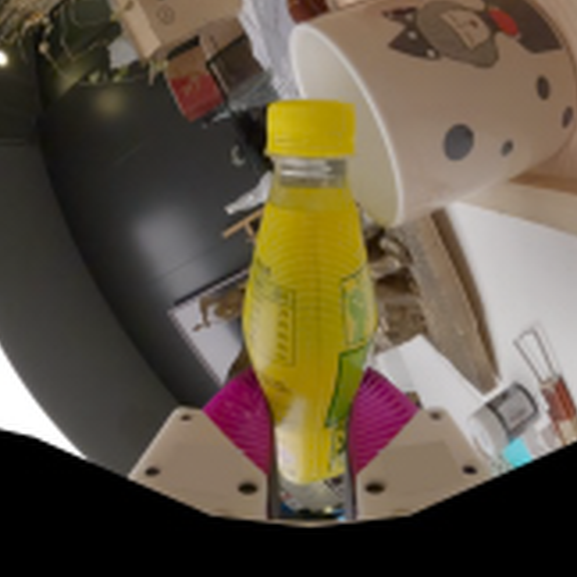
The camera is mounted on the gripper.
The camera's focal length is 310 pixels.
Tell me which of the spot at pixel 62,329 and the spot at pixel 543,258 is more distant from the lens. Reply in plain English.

Of the spot at pixel 62,329 and the spot at pixel 543,258, the one farther from the camera is the spot at pixel 62,329.

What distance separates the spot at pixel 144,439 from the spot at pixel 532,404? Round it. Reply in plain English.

The real-world distance between the spot at pixel 144,439 and the spot at pixel 532,404 is approximately 259 centimeters.

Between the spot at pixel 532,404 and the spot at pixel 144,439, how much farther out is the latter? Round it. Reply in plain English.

Taking the spot at pixel 532,404 as the reference, the spot at pixel 144,439 is farther away by 187 centimeters.

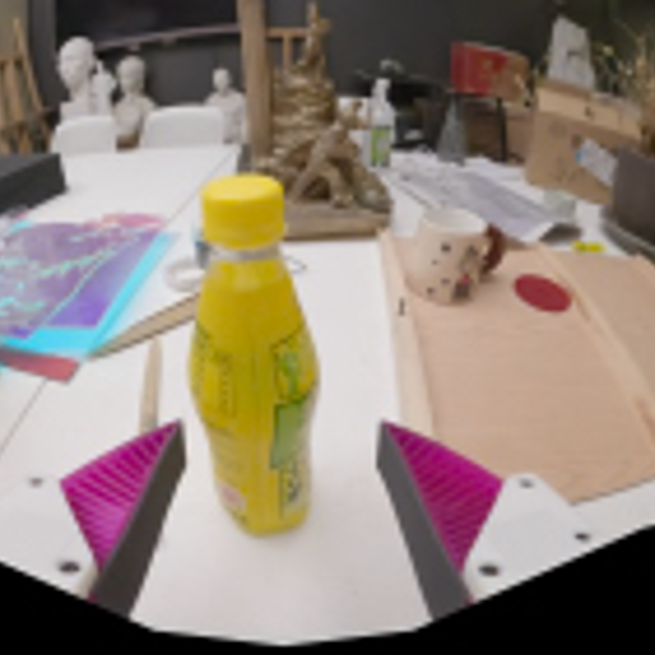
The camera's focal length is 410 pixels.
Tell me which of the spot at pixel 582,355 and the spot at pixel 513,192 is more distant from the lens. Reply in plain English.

Of the spot at pixel 582,355 and the spot at pixel 513,192, the one farther from the camera is the spot at pixel 513,192.

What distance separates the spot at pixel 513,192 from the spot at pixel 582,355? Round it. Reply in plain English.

The real-world distance between the spot at pixel 513,192 and the spot at pixel 582,355 is approximately 55 centimeters.

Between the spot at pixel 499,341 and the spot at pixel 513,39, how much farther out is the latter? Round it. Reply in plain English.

Taking the spot at pixel 499,341 as the reference, the spot at pixel 513,39 is farther away by 159 centimeters.

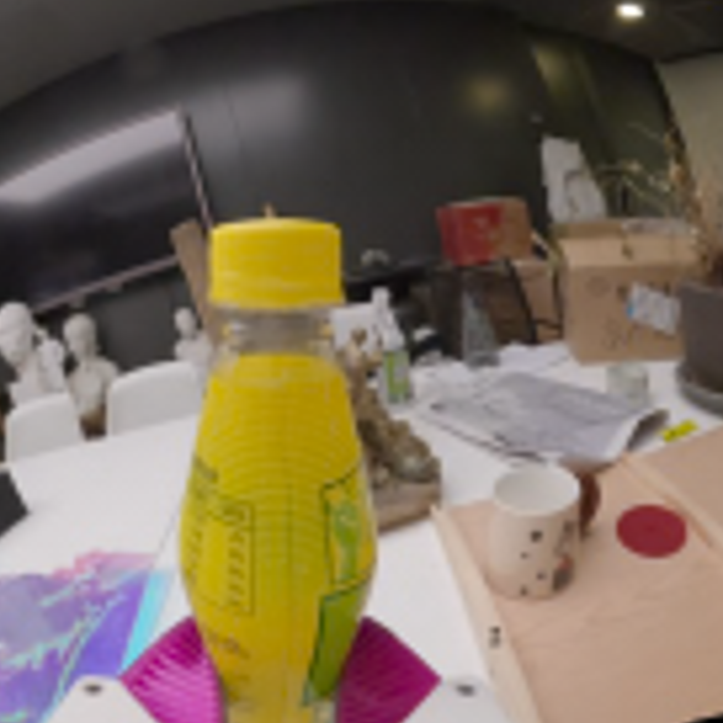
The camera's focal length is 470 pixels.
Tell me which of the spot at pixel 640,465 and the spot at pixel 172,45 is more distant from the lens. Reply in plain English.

Of the spot at pixel 640,465 and the spot at pixel 172,45, the one farther from the camera is the spot at pixel 172,45.

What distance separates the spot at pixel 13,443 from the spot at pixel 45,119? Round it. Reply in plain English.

The real-world distance between the spot at pixel 13,443 and the spot at pixel 45,119 is approximately 198 centimeters.

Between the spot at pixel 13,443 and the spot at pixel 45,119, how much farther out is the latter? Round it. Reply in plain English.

Taking the spot at pixel 13,443 as the reference, the spot at pixel 45,119 is farther away by 54 centimeters.

